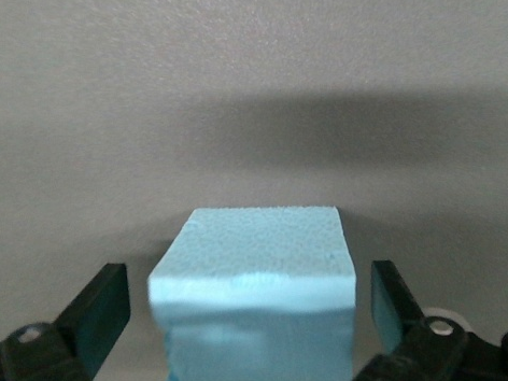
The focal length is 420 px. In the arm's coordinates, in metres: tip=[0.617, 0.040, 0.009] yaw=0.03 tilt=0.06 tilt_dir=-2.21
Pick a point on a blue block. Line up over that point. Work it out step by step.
Blue block: pixel (251, 288)
Where the gripper would land: (251, 289)
Error right in the image ≈ 0.006 m
Error up in the image ≈ 0.025 m
Image right, in the arm's axes = (cos(yaw), sin(yaw)) = (cos(0.03), sin(0.03)) = (1.000, 0.030)
Image up, in the arm's axes = (-sin(yaw), cos(yaw)) = (-0.030, 1.000)
Move = error right × image right + error up × image up = 0.006 × (1.000, 0.030) + 0.025 × (-0.030, 1.000) = (0.005, 0.025) m
New position = tip + move = (0.617, 0.040) + (0.005, 0.025) = (0.622, 0.065) m
Distance to move = √(0.005² + 0.025²) = 0.025 m
Already lined up (within 0.02 m)? 0.025 ≥ 0.02, so no
